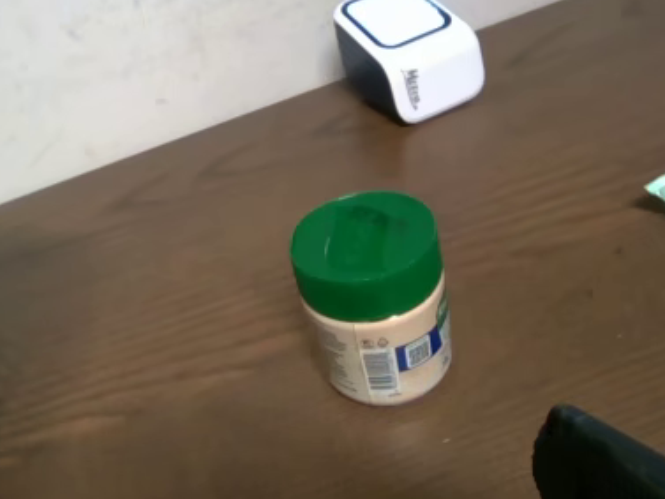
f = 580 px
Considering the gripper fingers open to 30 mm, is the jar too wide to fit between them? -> Yes
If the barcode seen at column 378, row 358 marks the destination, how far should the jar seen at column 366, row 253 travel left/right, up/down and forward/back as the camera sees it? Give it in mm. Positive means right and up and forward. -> +7, -48, +10
